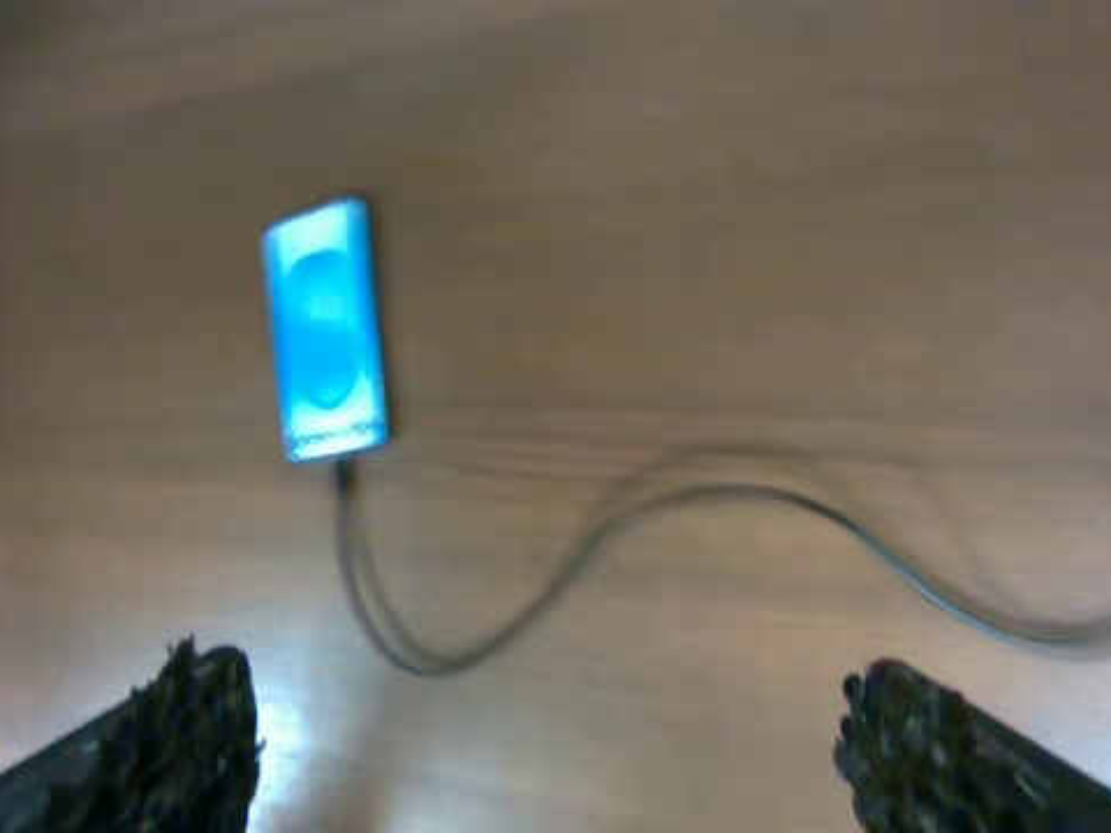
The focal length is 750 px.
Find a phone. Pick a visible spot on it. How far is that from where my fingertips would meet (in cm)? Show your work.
Where the fingertips would meet: at (561, 689), depth: about 9.5 cm
Phone: at (320, 241), depth: about 48.1 cm
Forward = object depth - fingertip depth = 48.1 - 9.5 = 38.6 cm
Right of the fingertips: about -15.5 cm
Down from the fingertips: about -14.5 cm
Distance = sqrt(forward^2 + right^2 + down^2) = sqrt(38.6^2 + (-15.5)^2 + (-14.5)^2) = 44.1 cm
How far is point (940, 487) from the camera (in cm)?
34.6
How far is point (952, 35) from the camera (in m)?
0.36
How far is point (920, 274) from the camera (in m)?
0.36
